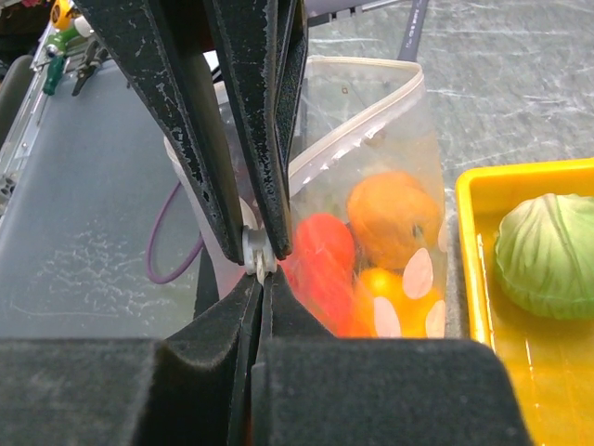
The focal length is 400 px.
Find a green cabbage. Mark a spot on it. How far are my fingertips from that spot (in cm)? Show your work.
Where the fingertips would meet: pixel (265, 272), depth ≈ 14.9 cm
Green cabbage: pixel (573, 253), depth ≈ 27.6 cm
Ahead = object depth - fingertip depth = 27.6 - 14.9 = 12.7 cm
Right of the fingertips ≈ 20.8 cm
Down from the fingertips ≈ 0.3 cm
Straight-line distance = √(ahead² + right² + down²) = √(12.7² + 20.8² + 0.3²) = 24.4 cm
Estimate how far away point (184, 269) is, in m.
0.479
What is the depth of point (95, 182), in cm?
61.2
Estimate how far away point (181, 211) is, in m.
0.524
